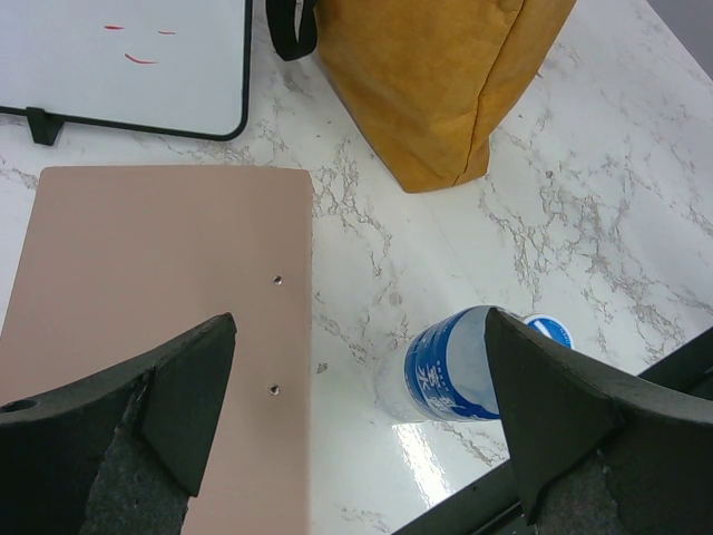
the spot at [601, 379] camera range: 81 millimetres.
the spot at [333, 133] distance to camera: 458 millimetres.
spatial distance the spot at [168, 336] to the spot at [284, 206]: 144 millimetres.
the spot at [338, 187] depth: 437 millimetres.
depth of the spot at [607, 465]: 66 millimetres.
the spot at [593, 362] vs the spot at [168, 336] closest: The spot at [593, 362].
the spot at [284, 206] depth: 388 millimetres.
